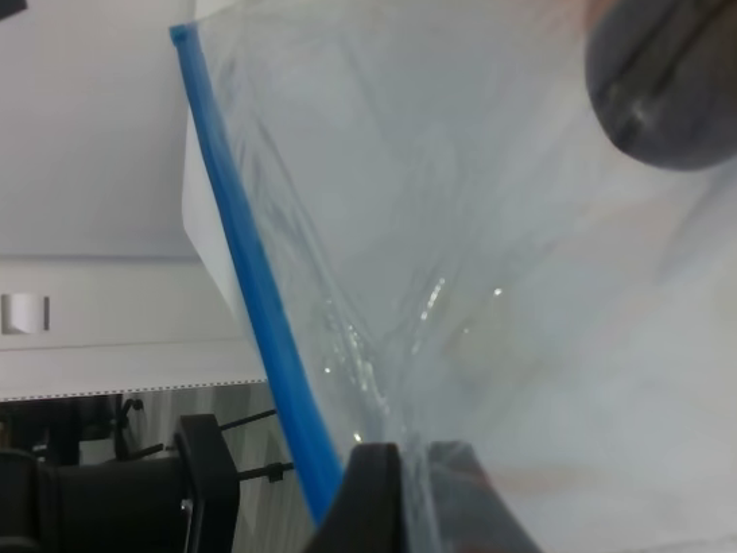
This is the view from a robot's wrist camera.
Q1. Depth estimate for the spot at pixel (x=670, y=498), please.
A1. Roughly 25.6 cm.

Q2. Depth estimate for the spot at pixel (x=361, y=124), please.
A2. Roughly 42.8 cm.

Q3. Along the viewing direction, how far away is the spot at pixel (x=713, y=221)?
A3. Roughly 24.2 cm.

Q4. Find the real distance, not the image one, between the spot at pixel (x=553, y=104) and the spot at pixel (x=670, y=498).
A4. Roughly 14.7 cm.

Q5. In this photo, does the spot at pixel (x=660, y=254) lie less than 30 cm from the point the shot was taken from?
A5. Yes.

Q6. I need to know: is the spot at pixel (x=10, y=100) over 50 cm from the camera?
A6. Yes.

